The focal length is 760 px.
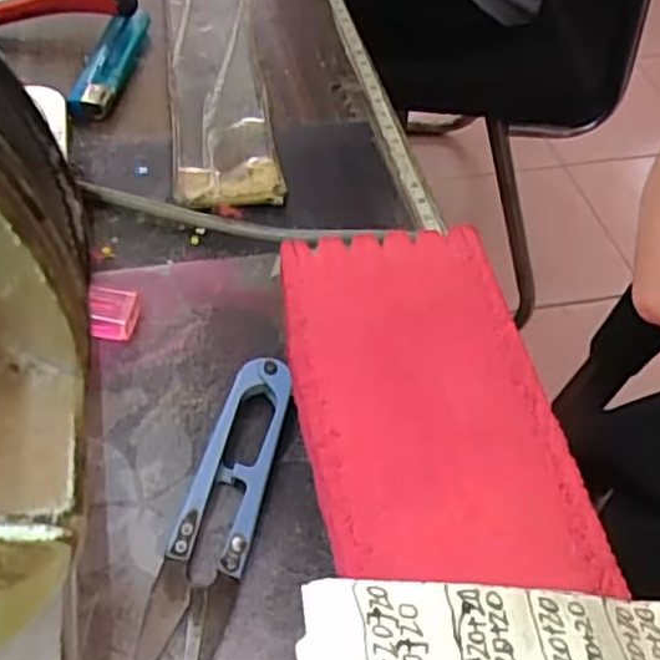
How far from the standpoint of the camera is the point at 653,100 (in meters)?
1.429

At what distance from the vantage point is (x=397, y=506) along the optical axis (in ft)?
0.668

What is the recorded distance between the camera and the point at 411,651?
4.69 inches

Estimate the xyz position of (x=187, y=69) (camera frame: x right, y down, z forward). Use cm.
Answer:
(-6.7, -12.3, 35.2)

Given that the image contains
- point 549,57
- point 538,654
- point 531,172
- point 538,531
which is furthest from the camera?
point 531,172

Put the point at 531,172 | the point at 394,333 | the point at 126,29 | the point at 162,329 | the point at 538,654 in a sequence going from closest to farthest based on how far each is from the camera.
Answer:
the point at 538,654, the point at 394,333, the point at 162,329, the point at 126,29, the point at 531,172

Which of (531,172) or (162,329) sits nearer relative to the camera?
(162,329)

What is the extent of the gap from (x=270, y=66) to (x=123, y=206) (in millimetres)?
117

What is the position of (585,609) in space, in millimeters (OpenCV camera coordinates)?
(46, 50, 139)

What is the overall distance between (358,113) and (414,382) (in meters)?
0.173

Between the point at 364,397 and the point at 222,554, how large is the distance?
0.062 m

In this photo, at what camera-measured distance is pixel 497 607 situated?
130mm

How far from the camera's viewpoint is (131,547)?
22.1 centimetres

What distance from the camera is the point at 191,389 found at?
25.4 cm

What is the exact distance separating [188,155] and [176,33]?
3.68 inches

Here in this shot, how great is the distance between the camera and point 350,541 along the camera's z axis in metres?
0.198

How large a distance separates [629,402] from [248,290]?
23.4 cm

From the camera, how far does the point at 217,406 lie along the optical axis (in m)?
0.252

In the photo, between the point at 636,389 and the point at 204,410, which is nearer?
the point at 204,410

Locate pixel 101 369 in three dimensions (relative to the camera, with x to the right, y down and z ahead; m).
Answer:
(-0.077, 0.013, 0.254)

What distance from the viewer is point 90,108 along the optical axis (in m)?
0.329

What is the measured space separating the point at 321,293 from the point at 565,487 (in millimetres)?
90

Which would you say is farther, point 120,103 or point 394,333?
point 120,103
